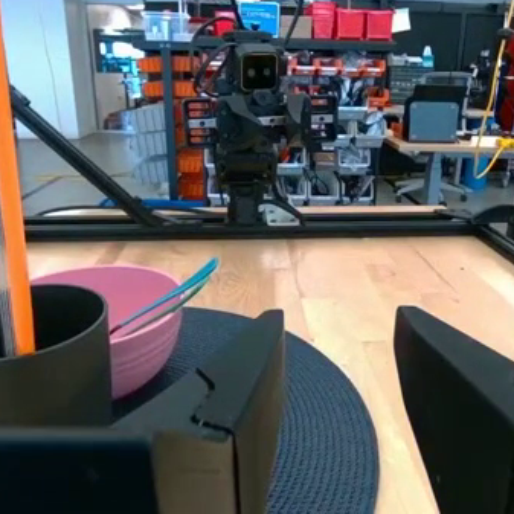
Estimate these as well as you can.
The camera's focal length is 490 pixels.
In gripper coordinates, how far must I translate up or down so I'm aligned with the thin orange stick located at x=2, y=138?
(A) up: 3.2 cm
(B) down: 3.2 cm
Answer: (A) up: 3.2 cm
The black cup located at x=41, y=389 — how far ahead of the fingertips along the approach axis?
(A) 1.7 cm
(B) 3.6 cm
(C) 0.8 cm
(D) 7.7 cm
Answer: (D) 7.7 cm
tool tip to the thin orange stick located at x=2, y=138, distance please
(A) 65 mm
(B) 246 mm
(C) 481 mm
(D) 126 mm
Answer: (D) 126 mm
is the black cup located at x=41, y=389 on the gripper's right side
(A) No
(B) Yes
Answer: (A) No
